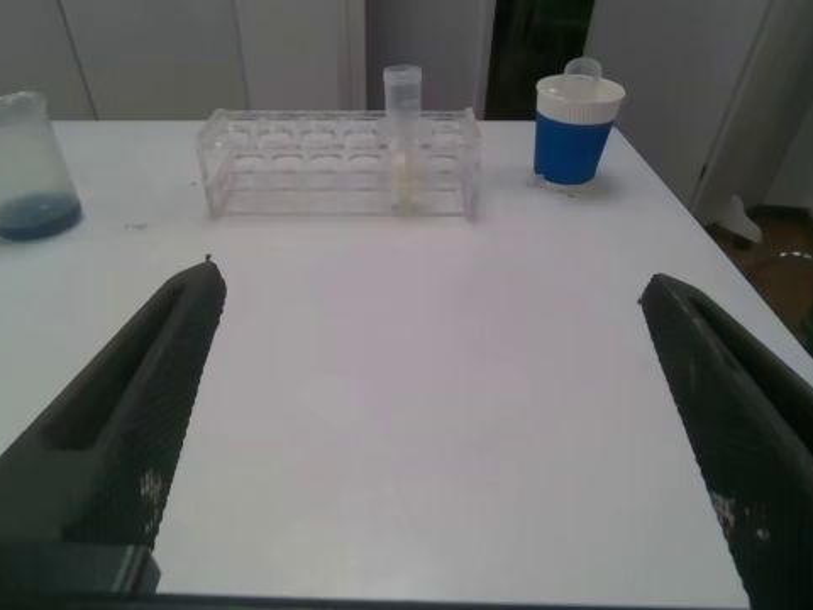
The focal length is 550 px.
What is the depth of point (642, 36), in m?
1.41
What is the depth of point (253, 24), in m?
1.25
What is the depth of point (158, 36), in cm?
129.2
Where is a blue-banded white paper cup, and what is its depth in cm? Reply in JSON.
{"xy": [581, 100], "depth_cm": 47.7}
